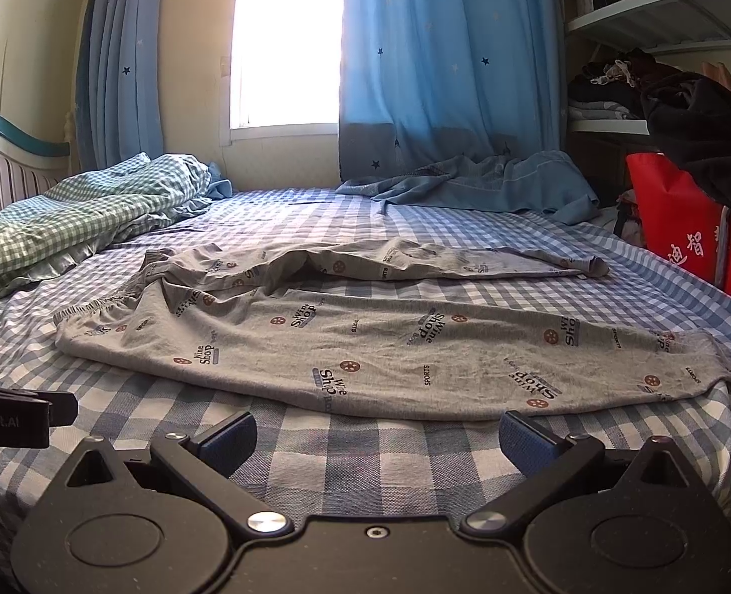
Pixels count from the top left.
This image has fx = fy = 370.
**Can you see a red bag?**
yep

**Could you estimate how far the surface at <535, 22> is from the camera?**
around 1.131 metres

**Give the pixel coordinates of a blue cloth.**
<474, 184>

